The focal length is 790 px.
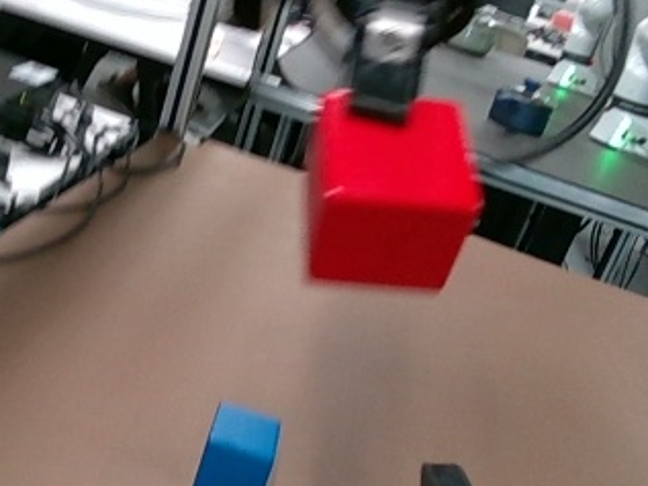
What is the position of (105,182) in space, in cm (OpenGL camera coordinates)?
(-30.0, 8.2, -106.0)

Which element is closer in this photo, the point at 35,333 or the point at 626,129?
the point at 35,333

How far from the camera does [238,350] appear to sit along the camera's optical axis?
78.9 cm

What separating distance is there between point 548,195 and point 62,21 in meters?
1.440

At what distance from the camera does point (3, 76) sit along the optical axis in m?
1.188

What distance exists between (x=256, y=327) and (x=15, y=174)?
1.352 feet

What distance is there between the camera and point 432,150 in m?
0.378

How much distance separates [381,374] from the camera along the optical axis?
841 mm

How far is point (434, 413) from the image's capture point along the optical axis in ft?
2.643

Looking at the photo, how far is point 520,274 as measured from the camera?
1.248 meters

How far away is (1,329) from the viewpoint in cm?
68.7

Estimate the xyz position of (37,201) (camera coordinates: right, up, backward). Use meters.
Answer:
(-0.361, 0.052, -0.967)

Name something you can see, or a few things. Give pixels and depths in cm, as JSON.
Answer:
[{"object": "blue block", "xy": [240, 456], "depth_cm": 57.4}, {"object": "red block", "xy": [391, 192], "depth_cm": 35.4}]

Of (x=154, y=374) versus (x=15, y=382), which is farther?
(x=154, y=374)

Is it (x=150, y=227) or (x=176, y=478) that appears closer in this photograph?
(x=176, y=478)

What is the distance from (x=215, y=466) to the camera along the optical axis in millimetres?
581

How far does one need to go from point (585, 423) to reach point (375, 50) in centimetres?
62.7

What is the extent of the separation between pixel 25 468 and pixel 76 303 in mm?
238
